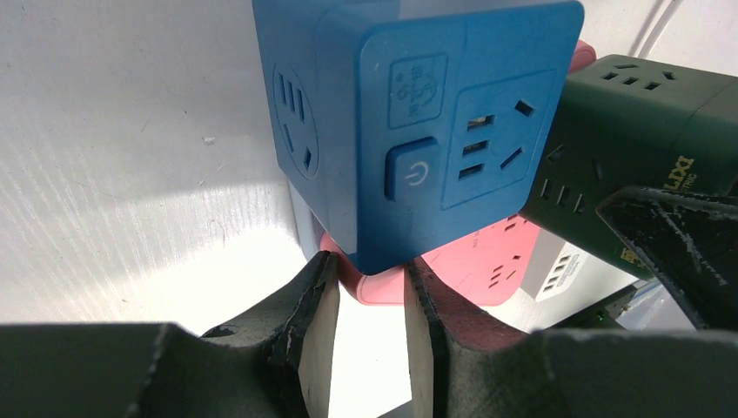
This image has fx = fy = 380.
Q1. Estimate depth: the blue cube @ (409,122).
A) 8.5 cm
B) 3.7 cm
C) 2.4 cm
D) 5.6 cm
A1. A

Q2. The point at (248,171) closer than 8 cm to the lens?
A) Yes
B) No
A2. B

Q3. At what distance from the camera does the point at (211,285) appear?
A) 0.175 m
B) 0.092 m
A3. A

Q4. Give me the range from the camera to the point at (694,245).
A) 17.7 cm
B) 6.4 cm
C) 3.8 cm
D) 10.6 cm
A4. D

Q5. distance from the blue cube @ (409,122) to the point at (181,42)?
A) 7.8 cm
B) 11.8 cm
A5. A

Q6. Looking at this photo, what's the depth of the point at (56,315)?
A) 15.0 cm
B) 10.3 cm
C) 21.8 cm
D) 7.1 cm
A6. A

